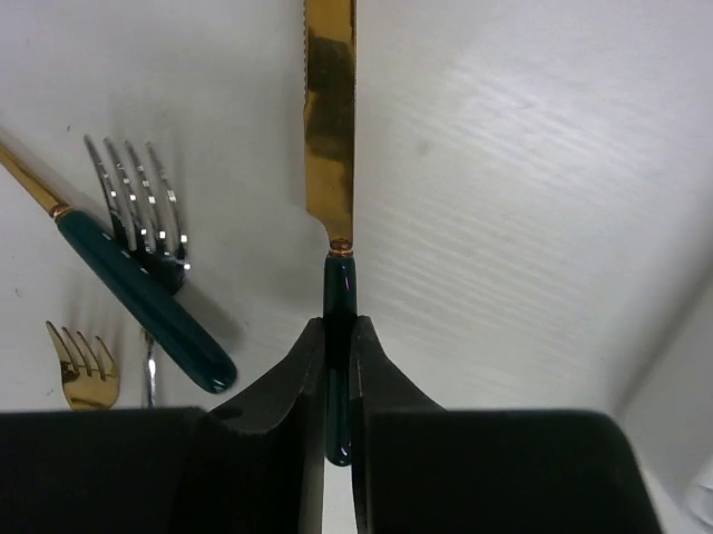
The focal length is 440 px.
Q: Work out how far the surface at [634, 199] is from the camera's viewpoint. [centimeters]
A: ~16 cm
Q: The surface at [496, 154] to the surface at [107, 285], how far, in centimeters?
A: ~14 cm
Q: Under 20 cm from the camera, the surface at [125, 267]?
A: yes
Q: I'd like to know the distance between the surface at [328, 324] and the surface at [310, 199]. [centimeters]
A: ~4 cm
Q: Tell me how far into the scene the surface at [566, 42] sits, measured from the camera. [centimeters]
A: ~14 cm
